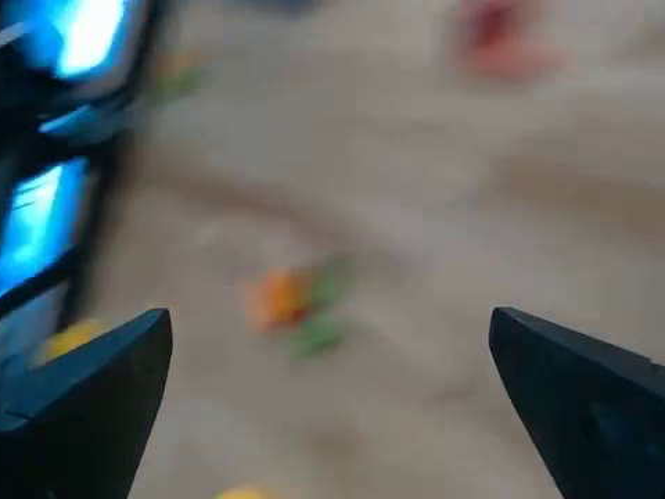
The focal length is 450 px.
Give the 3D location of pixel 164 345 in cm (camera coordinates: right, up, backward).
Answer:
(-3.7, -2.1, -9.7)

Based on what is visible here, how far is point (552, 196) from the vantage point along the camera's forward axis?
10.32 inches

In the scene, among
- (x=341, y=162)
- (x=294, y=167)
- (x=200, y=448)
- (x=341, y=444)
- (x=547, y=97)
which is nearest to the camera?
(x=547, y=97)

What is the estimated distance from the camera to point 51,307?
0.645 metres

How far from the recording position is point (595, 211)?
24.8 cm

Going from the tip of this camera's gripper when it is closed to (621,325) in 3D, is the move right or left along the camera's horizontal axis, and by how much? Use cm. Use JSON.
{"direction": "right", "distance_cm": 14.1}

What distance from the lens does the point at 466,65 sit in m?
0.305

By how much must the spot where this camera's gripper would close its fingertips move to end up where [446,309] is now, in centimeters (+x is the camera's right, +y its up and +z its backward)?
(7.0, -1.9, -18.2)

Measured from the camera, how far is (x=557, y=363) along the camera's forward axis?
87mm

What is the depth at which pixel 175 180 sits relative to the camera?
51.9 cm

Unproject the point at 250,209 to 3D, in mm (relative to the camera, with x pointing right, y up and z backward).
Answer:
(-79, 38, -425)

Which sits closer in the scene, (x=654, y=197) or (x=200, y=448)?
(x=654, y=197)

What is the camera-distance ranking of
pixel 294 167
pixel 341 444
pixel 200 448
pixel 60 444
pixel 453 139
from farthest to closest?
1. pixel 200 448
2. pixel 294 167
3. pixel 341 444
4. pixel 453 139
5. pixel 60 444

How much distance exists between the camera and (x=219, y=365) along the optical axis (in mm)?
424

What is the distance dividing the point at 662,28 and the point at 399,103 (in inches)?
5.95

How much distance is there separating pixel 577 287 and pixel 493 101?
0.124m

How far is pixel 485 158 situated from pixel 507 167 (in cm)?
1.5

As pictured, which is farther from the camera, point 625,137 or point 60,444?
point 625,137

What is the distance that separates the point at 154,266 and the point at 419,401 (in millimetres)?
361

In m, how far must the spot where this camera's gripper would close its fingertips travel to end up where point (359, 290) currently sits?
0.227

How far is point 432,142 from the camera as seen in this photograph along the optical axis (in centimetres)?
31.3

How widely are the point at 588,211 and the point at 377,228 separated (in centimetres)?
13.3

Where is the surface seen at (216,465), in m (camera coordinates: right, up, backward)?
(-0.108, -0.200, -0.408)

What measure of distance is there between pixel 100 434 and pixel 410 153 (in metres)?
0.286

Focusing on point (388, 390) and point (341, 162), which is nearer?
point (388, 390)

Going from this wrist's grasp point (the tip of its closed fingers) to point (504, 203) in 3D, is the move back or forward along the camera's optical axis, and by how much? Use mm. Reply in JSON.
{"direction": "forward", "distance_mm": 168}

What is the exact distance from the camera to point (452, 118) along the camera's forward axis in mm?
307
